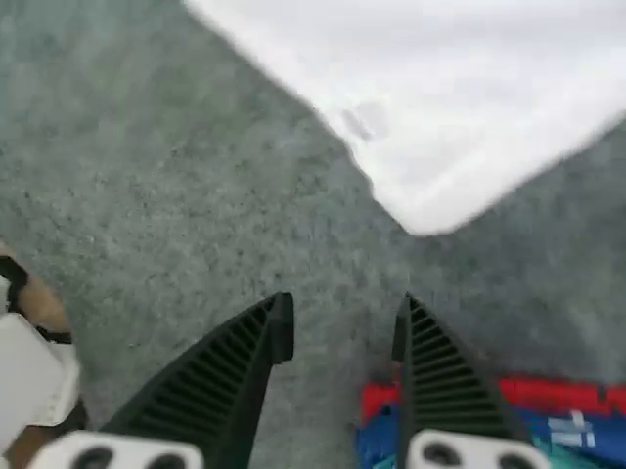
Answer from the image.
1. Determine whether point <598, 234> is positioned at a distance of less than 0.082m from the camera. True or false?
false
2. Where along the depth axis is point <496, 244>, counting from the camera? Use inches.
It's 7.2in away.
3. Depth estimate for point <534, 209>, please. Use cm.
I'd estimate 17.4cm.
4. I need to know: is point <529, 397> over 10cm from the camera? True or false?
true
